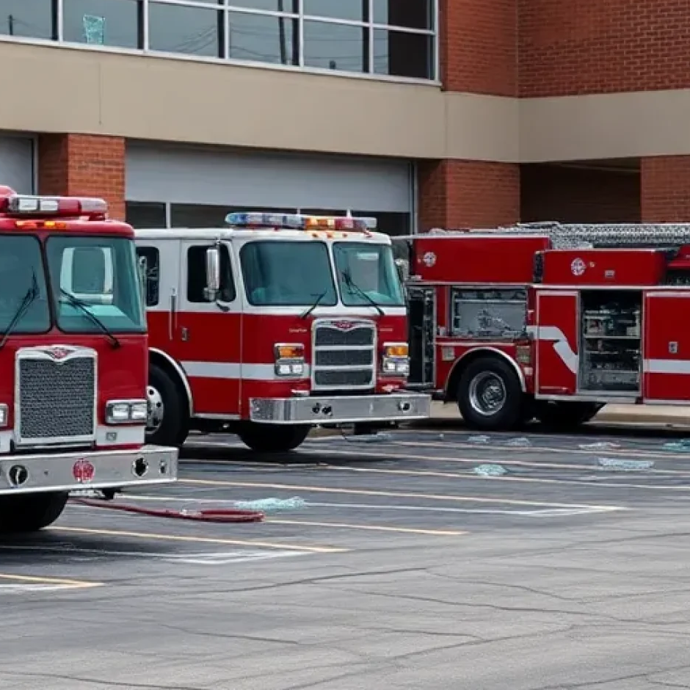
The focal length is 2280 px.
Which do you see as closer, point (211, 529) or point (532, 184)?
point (211, 529)

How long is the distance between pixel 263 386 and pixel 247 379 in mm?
216

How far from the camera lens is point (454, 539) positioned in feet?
56.2

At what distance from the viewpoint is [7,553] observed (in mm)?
16214

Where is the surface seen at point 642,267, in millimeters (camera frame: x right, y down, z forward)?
(3838, -1000, 29536)

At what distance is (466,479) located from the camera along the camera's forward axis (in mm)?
22676

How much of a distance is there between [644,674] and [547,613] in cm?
223

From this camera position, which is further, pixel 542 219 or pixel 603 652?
pixel 542 219

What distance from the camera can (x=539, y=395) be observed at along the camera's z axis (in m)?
30.2

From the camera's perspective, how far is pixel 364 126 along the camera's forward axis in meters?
36.2

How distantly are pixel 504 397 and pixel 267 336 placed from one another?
741 cm

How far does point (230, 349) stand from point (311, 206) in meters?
12.4

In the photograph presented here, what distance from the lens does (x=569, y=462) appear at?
24967 mm

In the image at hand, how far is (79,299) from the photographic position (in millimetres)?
16709

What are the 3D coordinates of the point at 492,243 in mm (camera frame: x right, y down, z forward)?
(1988, -1375, 30879)

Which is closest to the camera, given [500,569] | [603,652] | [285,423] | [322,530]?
[603,652]

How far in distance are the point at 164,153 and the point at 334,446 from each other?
25.4 feet

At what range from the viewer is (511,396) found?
3050 cm

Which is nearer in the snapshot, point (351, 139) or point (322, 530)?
point (322, 530)

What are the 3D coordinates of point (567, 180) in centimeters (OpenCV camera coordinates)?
(409, -303, 4209)

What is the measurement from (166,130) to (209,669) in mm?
22703

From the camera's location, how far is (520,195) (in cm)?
4122

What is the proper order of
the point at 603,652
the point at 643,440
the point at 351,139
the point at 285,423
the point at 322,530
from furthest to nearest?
the point at 351,139 > the point at 643,440 > the point at 285,423 > the point at 322,530 > the point at 603,652
